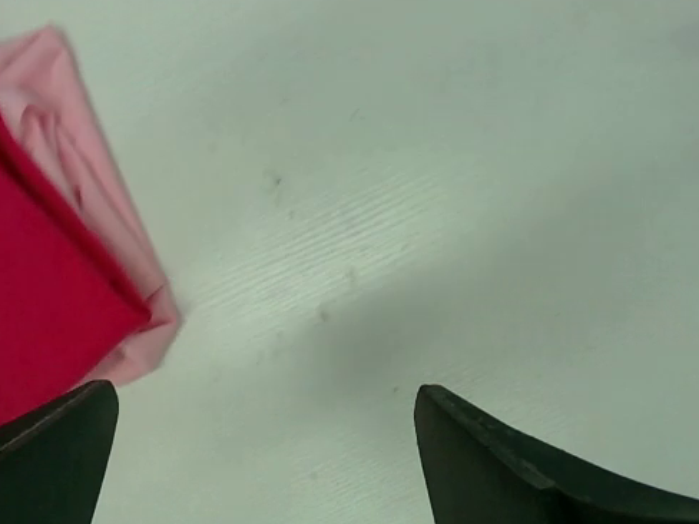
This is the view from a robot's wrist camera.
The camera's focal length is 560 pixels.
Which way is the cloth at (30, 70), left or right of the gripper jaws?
Left, no doubt.

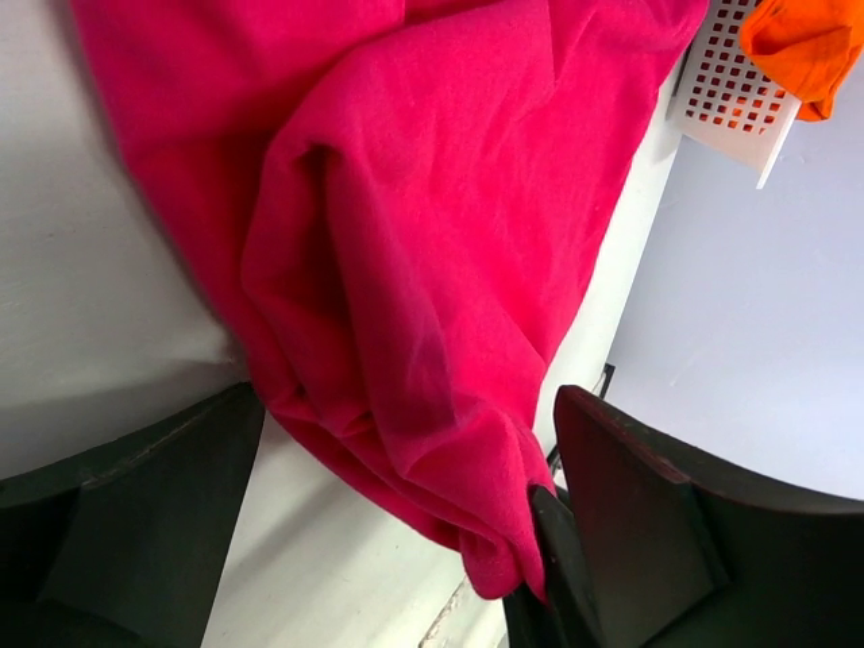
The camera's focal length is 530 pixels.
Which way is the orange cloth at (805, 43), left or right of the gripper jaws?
Right, no doubt.

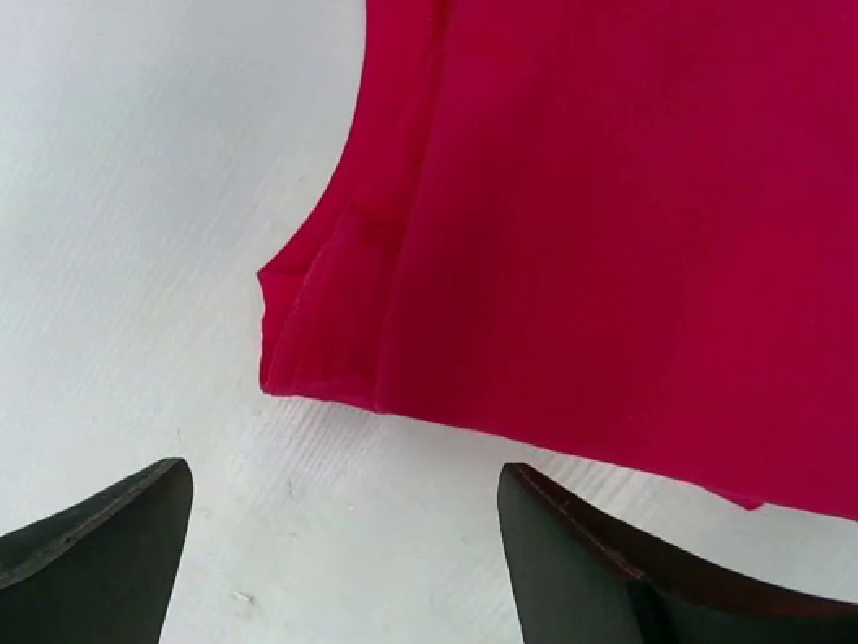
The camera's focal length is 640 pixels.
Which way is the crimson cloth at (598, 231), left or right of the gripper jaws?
Right, no doubt.

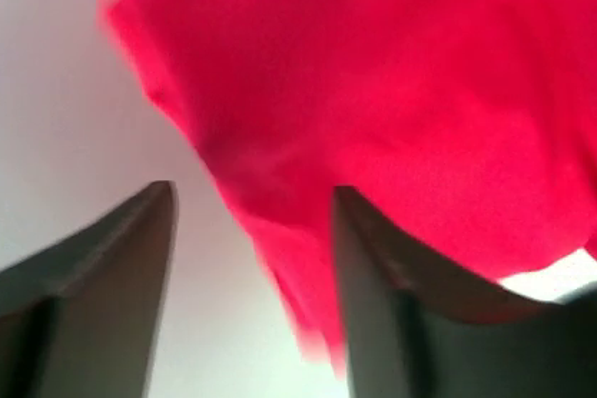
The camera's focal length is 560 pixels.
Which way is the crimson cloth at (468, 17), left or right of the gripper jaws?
Right, no doubt.

